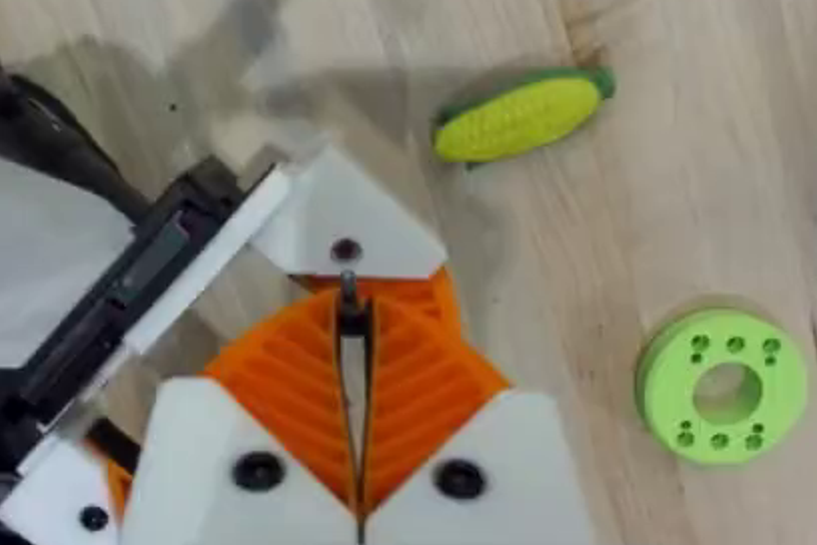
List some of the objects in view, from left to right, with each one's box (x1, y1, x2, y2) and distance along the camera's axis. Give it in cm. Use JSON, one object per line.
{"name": "yellow toy corn", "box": [435, 68, 615, 162], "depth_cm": 36.2}
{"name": "green ring with holes", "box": [635, 309, 807, 465], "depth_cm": 40.7}

